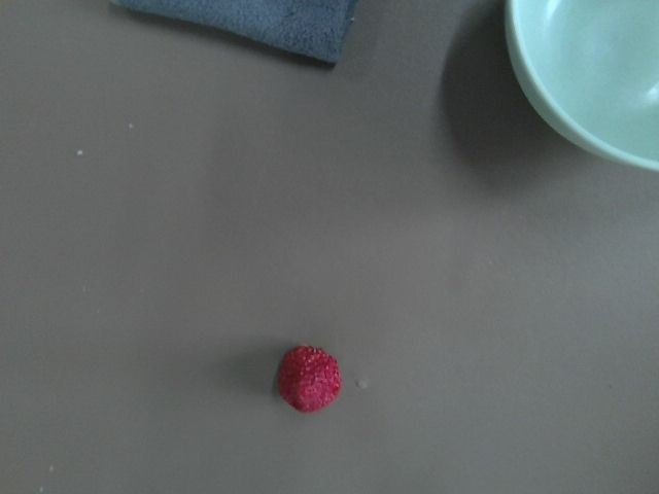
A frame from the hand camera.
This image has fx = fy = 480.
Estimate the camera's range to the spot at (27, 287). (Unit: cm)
Roughly 26.3 cm from the viewpoint.
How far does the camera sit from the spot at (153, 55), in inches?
Maybe 9.8 in.
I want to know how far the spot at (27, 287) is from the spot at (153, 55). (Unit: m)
It comes to 0.145 m.
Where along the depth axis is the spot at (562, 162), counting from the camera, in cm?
I'd say 23.5 cm.
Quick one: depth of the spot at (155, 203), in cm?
That's 25.4 cm.
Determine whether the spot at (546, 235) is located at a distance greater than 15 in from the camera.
Nope.
